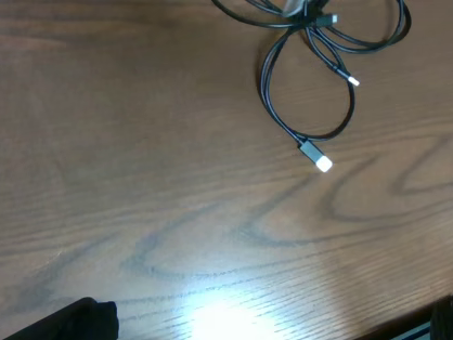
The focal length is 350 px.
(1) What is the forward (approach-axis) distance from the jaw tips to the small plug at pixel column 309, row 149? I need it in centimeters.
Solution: The axial distance from the jaws to the small plug at pixel column 309, row 149 is 30.1 centimeters.
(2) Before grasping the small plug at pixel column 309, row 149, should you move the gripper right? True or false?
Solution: true
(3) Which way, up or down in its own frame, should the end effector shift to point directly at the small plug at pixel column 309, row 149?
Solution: For pointing at the small plug at pixel column 309, row 149, the required vertical shift in the tool frame is down.
